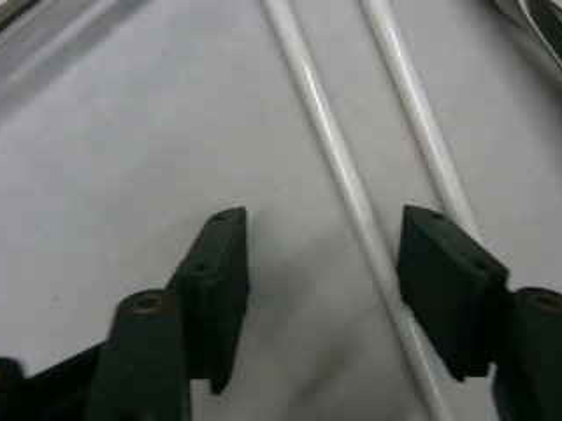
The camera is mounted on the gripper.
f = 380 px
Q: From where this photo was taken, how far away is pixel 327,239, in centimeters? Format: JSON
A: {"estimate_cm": 11.2}
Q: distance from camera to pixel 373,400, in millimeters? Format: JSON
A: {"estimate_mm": 103}
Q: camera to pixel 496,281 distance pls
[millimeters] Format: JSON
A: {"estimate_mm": 65}
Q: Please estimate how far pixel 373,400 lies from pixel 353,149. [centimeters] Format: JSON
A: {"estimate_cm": 7.2}
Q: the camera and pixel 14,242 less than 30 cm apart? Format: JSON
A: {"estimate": true}
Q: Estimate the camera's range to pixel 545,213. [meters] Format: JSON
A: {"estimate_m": 0.111}
